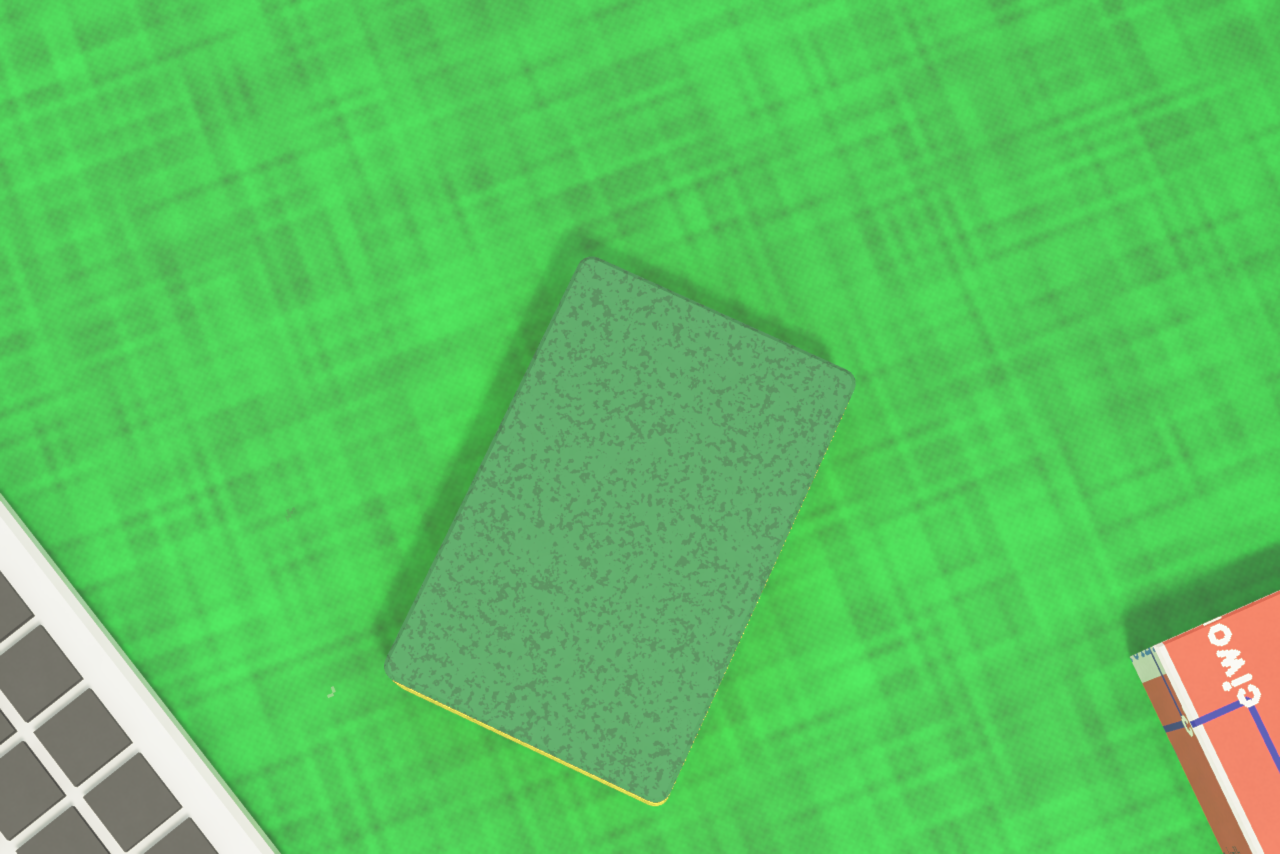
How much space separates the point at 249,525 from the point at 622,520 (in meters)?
0.09

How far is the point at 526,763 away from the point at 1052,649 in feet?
0.42

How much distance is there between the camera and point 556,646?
1.653 feet

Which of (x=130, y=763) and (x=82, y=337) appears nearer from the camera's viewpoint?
(x=130, y=763)

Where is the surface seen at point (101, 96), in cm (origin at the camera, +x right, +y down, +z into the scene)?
(-13.5, -8.3, 55.9)

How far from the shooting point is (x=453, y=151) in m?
0.56

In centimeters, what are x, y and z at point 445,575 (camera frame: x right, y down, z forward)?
(-4.4, 3.4, 50.7)

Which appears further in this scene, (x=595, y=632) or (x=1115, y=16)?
(x=1115, y=16)

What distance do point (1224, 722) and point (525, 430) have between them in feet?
0.56

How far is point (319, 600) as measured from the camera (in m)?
0.53

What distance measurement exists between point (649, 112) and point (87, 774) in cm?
21.0

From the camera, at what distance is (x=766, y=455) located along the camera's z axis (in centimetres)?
51.3

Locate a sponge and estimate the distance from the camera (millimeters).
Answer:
(620, 530), 509 millimeters

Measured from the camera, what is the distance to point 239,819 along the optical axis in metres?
0.51

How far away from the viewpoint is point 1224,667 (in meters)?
0.50

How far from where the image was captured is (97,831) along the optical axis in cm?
50.8

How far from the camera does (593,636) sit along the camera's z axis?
0.50 m
